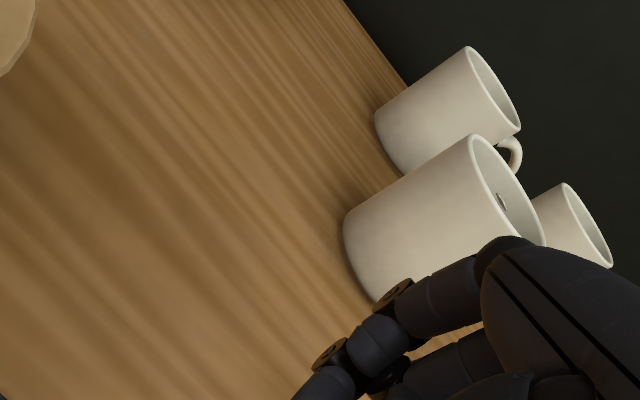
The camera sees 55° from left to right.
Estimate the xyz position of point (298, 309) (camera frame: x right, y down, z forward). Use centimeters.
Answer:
(-1.1, 5.4, 30.3)

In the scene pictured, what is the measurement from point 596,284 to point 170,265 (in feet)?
0.622

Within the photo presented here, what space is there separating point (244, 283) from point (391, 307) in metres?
0.143

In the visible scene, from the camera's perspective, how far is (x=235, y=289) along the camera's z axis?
0.274 m

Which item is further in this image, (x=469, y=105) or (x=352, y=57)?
(x=352, y=57)

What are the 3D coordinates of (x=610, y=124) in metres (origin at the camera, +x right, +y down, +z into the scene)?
(0.300, -0.078, 0.630)

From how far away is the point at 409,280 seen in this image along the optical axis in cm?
15.3

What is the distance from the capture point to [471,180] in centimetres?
32.0

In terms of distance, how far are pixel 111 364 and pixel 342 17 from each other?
46.3cm

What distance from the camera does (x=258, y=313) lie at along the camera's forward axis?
0.278m

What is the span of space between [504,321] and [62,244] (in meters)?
0.168

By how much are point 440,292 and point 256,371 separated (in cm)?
14.7

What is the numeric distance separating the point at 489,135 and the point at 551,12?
0.202m

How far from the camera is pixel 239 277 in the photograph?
0.280 meters

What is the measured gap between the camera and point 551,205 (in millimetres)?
501

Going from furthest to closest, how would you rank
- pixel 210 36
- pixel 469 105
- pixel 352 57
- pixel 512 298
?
pixel 352 57
pixel 469 105
pixel 210 36
pixel 512 298

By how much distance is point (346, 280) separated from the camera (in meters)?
0.353

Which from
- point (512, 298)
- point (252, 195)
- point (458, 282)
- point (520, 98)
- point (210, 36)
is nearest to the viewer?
point (512, 298)

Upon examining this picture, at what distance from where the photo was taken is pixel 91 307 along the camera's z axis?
0.211m

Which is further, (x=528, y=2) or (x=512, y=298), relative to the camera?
(x=528, y=2)

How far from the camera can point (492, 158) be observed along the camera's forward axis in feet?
1.238

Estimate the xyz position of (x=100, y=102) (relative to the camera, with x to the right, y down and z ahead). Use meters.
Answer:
(-0.095, -0.042, 0.266)

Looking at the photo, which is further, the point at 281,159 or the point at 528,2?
the point at 528,2
